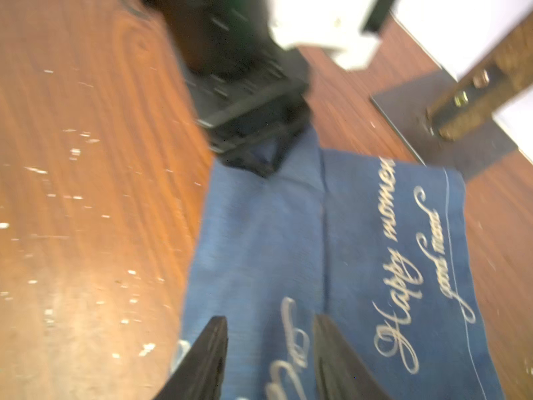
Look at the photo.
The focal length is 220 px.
<question>Could you work out how far sideways the hand needs to shift to line up with the fabric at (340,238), in inches?</question>
<answer>3.1 in right</answer>
<question>How far ahead of your fingertips is the fabric, counting only the way the gripper faces, in inches?</question>
<answer>4.2 in</answer>
